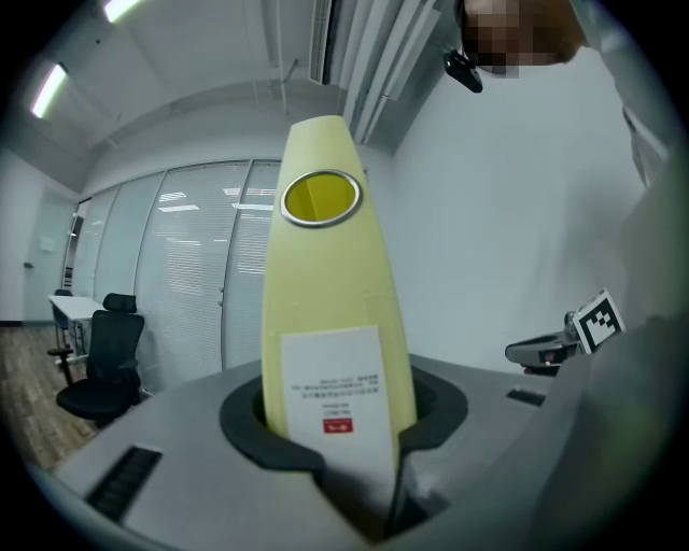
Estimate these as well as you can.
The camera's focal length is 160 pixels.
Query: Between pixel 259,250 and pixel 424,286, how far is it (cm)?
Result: 124.6 centimetres
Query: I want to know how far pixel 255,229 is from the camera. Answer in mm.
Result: 1216 millimetres
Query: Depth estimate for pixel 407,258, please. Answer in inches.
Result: 49.4 inches
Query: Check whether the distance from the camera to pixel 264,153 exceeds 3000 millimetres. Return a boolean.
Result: False
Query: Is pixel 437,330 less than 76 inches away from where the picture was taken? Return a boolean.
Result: True
